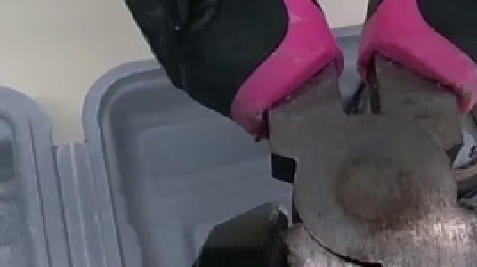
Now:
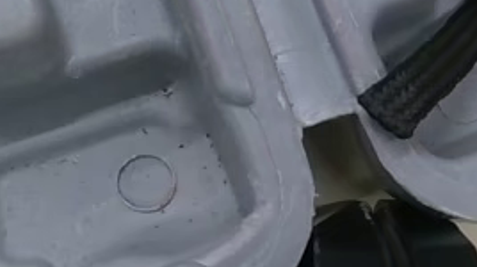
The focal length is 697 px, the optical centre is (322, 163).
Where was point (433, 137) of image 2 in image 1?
out of view
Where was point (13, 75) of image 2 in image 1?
out of view
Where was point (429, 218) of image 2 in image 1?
out of view
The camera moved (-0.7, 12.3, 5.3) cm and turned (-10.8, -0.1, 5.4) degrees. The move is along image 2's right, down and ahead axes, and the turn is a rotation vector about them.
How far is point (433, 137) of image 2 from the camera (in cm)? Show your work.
Same point in image 1: out of view, so can't triangulate
Depth ≈ 10.2 cm
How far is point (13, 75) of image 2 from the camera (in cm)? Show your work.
Same point in image 1: out of view, so can't triangulate
Depth ≈ 8.7 cm
